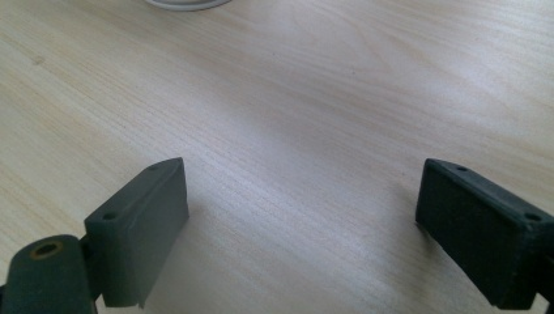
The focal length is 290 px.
direct distance the spot at (178, 151)–the spot at (427, 101) (centimetres) = 11.1
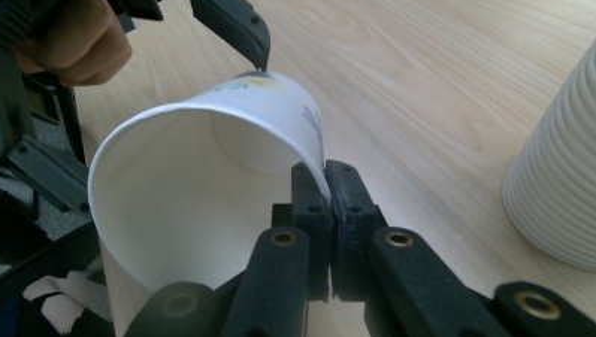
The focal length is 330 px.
direct distance the spot at (517, 170)–the spot at (93, 64) (centimetres) = 22.4
